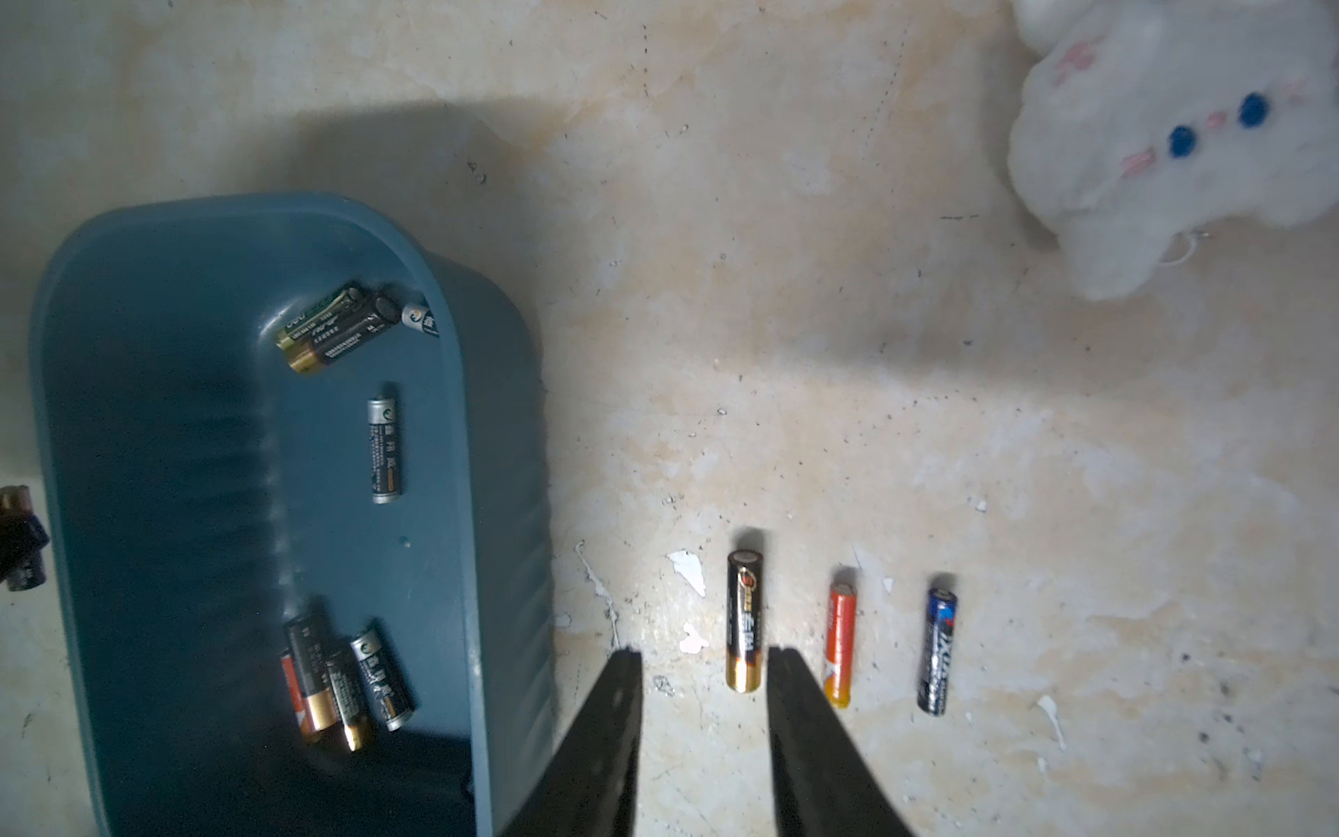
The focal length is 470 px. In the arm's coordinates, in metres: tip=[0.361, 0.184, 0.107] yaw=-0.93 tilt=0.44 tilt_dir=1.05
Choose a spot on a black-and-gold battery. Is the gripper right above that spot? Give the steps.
Black-and-gold battery: pixel (746, 562)
Spot straight below the gripper: (738, 532)
Error right in the picture ~ 0.003 m
Error up in the picture ~ -0.007 m
Picture right, in the arm's axes = (cos(yaw), sin(yaw)) = (cos(-0.93), sin(-0.93)) = (0.598, -0.802)
Picture up, in the arm's axes = (-sin(yaw), cos(yaw)) = (0.802, 0.598)
Move = error right * picture right + error up * picture up = 0.003 * (0.598, -0.802) + (-0.007) * (0.802, 0.598) = (-0.004, -0.007) m
New position = tip + move = (0.361, 0.184) + (-0.004, -0.007) = (0.357, 0.177) m
Distance to move = sqrt((-0.004)**2 + (-0.007)**2) = 0.008 m
Lined up (within 0.02 m)? 0.008 < 0.02, so yes
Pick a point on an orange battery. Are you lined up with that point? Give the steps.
Orange battery: pixel (844, 594)
Spot straight below the gripper: (738, 532)
Error right in the picture ~ 0.039 m
Error up in the picture ~ -0.018 m
Picture right, in the arm's axes = (cos(yaw), sin(yaw)) = (cos(-0.93), sin(-0.93)) = (0.598, -0.802)
Picture up, in the arm's axes = (-sin(yaw), cos(yaw)) = (0.802, 0.598)
Move = error right * picture right + error up * picture up = 0.039 * (0.598, -0.802) + (-0.018) * (0.802, 0.598) = (0.009, -0.042) m
New position = tip + move = (0.361, 0.184) + (0.009, -0.042) = (0.370, 0.142) m
Distance to move = sqrt(0.009**2 + (-0.042)**2) = 0.043 m
Lined up (within 0.02 m)? 0.043 >= 0.02, so no
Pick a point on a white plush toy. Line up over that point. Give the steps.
White plush toy: pixel (1178, 123)
Spot straight below the gripper: (738, 532)
Error right in the picture ~ 0.112 m
Error up in the picture ~ 0.119 m
Picture right, in the arm's axes = (cos(yaw), sin(yaw)) = (cos(-0.93), sin(-0.93)) = (0.598, -0.802)
Picture up, in the arm's axes = (-sin(yaw), cos(yaw)) = (0.802, 0.598)
Move = error right * picture right + error up * picture up = 0.112 * (0.598, -0.802) + 0.119 * (0.802, 0.598) = (0.162, -0.019) m
New position = tip + move = (0.361, 0.184) + (0.162, -0.019) = (0.523, 0.165) m
Distance to move = sqrt(0.162**2 + (-0.019)**2) = 0.163 m
Lined up before the move (within 0.02 m)? 0.163 >= 0.02, so no
